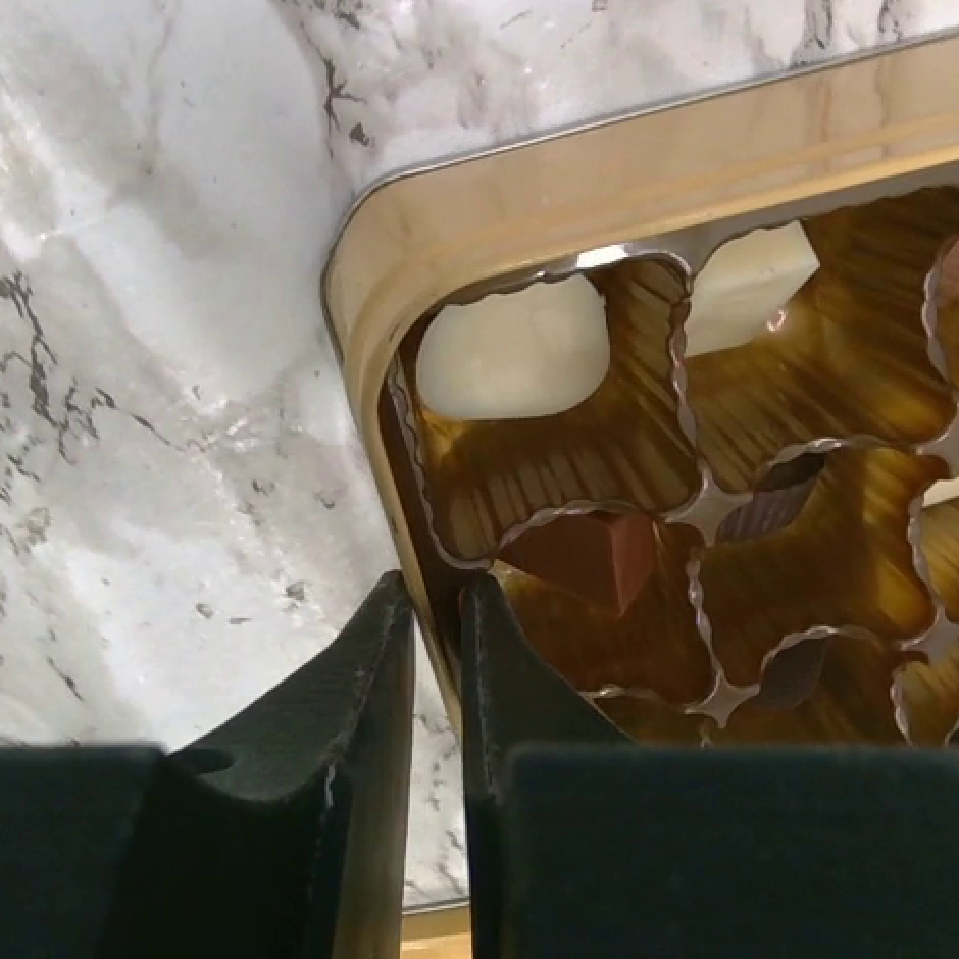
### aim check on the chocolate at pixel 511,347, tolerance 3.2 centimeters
Yes

